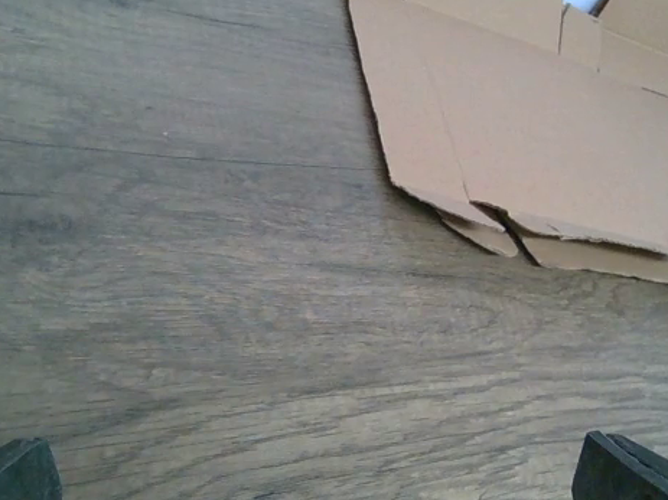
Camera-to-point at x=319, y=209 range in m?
Around 0.311 m
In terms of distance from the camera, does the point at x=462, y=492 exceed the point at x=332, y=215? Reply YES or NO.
NO
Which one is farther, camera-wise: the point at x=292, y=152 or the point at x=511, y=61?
The point at x=511, y=61
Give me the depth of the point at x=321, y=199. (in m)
Around 0.317 m
